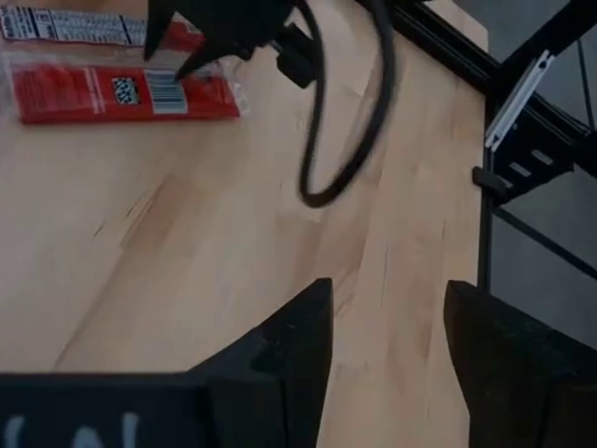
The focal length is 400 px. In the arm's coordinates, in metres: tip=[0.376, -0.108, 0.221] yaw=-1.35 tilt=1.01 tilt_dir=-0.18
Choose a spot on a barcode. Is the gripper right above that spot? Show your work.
Barcode: pixel (169, 101)
Spot straight below the gripper: (195, 400)
Offset right in the image ≈ -0.074 m
Offset up in the image ≈ 0.222 m
Image right, in the arm's axes = (cos(yaw), sin(yaw)) = (cos(-1.35), sin(-1.35)) = (0.219, -0.976)
Image up, in the arm's axes = (-sin(yaw), cos(yaw)) = (0.976, 0.219)
Move = offset right × image right + offset up × image up = -0.074 × (0.219, -0.976) + 0.222 × (0.976, 0.219) = (0.200, 0.121) m
Target = tip + move = (0.376, -0.108) + (0.200, 0.121) = (0.576, 0.013) m
Length of the move = √(0.200² + 0.121²) = 0.234 m
Lined up (within 0.02 m)? 0.234 ≥ 0.02, so no
